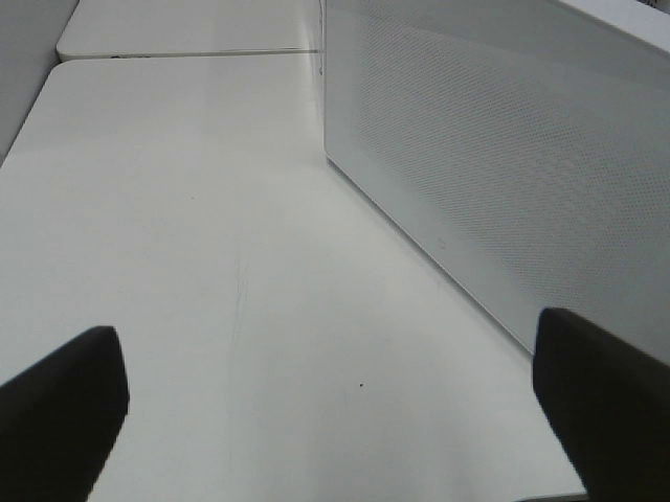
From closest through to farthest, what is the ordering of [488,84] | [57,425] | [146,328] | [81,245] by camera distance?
1. [57,425]
2. [488,84]
3. [146,328]
4. [81,245]

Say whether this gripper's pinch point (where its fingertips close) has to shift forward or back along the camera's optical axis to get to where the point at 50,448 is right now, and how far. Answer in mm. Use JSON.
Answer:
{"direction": "back", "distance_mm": 29}

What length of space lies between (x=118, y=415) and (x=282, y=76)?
60.4 centimetres

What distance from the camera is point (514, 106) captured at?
30.8 cm

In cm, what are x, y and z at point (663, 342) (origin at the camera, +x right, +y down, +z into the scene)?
(18.4, 6.4, 29.0)

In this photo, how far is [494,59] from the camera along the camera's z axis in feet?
1.001

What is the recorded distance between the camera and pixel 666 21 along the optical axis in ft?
0.790

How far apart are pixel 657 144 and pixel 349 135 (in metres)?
0.284

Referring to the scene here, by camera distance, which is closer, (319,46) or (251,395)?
(251,395)

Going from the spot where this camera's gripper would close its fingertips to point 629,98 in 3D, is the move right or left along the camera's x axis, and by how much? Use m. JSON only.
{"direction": "right", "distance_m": 0.140}

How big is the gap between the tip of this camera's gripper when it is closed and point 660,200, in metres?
0.214

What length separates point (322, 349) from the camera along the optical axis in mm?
412

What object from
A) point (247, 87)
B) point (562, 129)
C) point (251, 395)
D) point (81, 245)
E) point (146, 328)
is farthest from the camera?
point (247, 87)

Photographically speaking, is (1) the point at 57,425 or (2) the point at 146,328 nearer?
(1) the point at 57,425

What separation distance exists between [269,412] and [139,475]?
0.094 m

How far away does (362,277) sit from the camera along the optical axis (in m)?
0.460

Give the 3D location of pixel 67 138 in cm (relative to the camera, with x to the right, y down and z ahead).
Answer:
(-29.8, -10.1, 58.6)

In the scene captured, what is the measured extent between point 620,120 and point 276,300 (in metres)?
0.290

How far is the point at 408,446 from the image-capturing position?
0.363m

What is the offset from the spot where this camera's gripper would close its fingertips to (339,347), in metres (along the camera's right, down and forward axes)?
(0.005, 0.064, 0.293)

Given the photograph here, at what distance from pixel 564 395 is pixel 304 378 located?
1.007 ft

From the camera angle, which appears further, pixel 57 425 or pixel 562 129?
pixel 562 129

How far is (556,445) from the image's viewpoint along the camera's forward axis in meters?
0.365

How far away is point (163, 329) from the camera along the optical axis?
424 mm

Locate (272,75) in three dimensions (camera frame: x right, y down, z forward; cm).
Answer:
(-7.8, -19.8, 67.2)

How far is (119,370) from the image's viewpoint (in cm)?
12.0

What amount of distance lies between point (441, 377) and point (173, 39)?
1.933 ft
